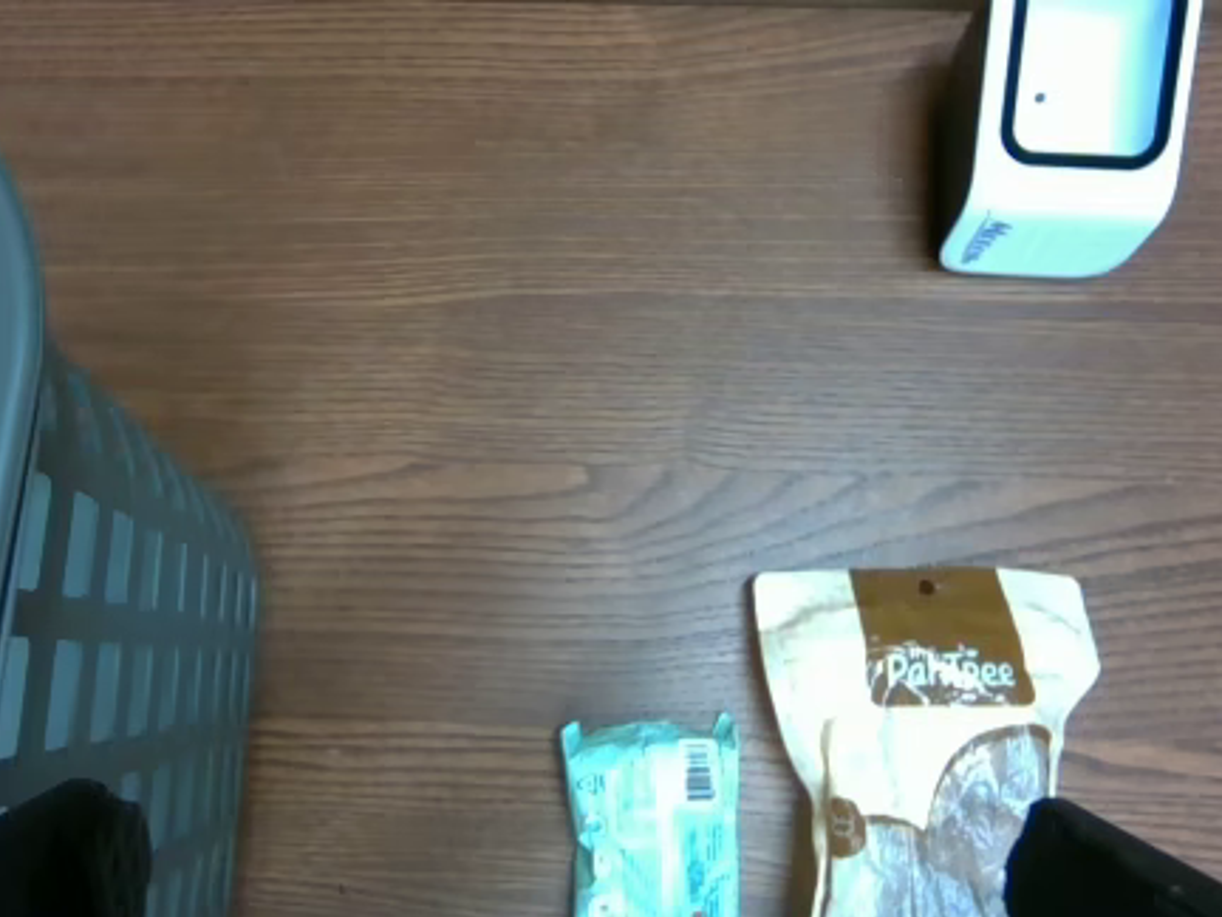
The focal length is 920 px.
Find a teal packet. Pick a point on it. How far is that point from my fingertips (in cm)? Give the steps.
Where the fingertips would meet: pixel (561, 839), depth ≈ 9.5 cm
Teal packet: pixel (652, 774), depth ≈ 39.5 cm
Ahead = object depth − fingertip depth = 39.5 − 9.5 = 30.0 cm
Right of the fingertips ≈ 3.6 cm
Down from the fingertips ≈ 7.8 cm
Distance = √(ahead² + right² + down²) = √(30.0² + 3.6² + 7.8²) = 31.2 cm
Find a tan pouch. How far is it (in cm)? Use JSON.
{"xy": [934, 663], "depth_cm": 39.0}
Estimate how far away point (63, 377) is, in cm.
21.7
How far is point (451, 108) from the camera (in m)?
0.476
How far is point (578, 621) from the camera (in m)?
0.429
